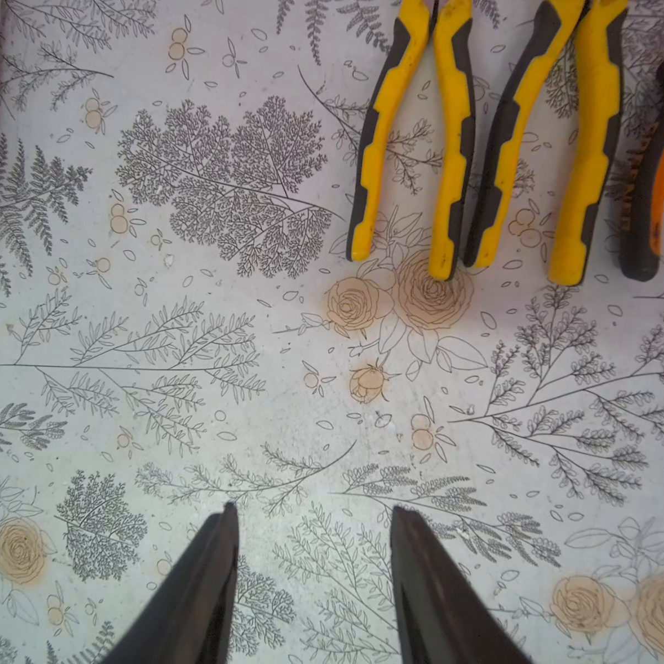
**Question:** Horizontal and vertical move so the jaws point at the yellow-handled pliers at (448, 24)?
[A] right 2 inches, up 5 inches
[B] left 2 inches, up 5 inches
[C] right 2 inches, down 5 inches
[D] left 2 inches, down 5 inches
**Answer:** [A]

**Question:** If the hand keeps moving straight where it points, how far until the fingertips are level with the yellow-handled pliers at (448, 24)?
[A] 12 inches
[B] 53 inches
[C] 26 inches
[D] 6 inches
**Answer:** [D]

